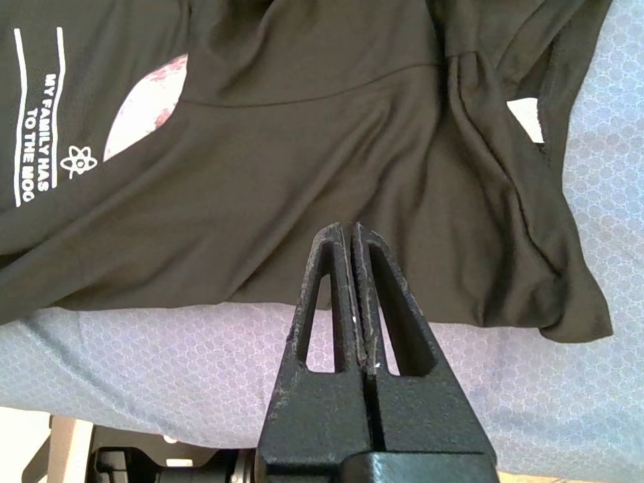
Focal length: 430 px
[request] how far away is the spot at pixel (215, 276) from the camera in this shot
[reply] 25.6cm
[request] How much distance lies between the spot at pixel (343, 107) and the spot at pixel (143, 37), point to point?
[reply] 13.2cm
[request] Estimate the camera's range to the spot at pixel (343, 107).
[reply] 24.3cm
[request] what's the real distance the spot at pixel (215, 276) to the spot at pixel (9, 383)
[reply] 17.8cm
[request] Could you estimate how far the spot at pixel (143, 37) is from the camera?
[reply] 25.8cm
